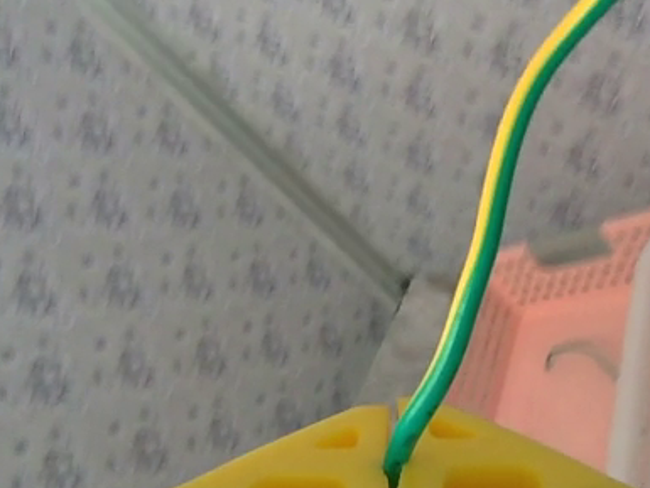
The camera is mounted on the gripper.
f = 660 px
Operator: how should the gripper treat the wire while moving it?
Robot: hold it firmly and avoid snagging it
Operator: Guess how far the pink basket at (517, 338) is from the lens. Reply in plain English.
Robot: That's 665 mm.
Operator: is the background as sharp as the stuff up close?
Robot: no, the background looks blurrier than the wire in front.
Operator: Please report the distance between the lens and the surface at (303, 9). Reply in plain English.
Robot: 643 mm or so.
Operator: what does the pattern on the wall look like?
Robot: it's a pale grey surface with repeated darker bluish-grey blotchy motifs.
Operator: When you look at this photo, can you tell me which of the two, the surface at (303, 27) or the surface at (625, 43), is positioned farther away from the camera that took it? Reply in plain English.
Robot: That's the surface at (303, 27).
